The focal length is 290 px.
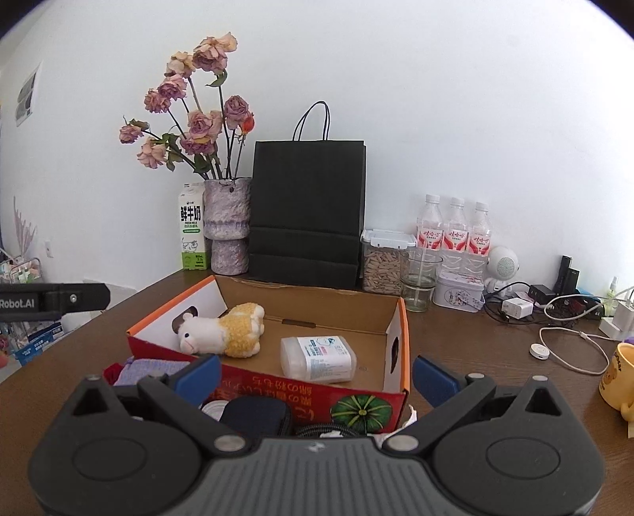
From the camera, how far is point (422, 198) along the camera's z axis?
0.661 m

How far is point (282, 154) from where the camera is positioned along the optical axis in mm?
606

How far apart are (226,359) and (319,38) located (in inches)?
30.77

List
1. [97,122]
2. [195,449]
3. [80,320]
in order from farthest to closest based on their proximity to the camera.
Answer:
[80,320], [97,122], [195,449]

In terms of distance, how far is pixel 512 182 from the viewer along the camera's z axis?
58.3cm

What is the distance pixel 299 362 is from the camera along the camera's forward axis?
33.8 cm

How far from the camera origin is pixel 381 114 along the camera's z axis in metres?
0.614

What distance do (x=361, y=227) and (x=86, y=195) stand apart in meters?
1.147

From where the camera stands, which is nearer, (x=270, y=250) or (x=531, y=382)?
(x=531, y=382)

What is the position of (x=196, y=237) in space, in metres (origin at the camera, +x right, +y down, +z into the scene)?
(-0.324, -0.133, 0.737)

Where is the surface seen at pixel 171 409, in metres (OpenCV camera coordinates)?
(-0.038, 0.032, 0.065)

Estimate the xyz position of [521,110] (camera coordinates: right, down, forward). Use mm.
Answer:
(515, -445, 508)

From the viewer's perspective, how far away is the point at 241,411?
253 mm

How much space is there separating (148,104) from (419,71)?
660 mm

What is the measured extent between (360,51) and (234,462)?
2.685ft

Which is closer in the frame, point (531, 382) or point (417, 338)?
point (531, 382)

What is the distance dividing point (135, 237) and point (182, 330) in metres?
0.749

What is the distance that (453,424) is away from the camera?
0.202ft

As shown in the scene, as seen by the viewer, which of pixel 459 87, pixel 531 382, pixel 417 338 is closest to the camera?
pixel 531 382

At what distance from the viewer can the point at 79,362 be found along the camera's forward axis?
34.3cm

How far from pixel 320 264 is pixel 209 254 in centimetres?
33.2

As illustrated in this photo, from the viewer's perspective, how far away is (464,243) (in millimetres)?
624
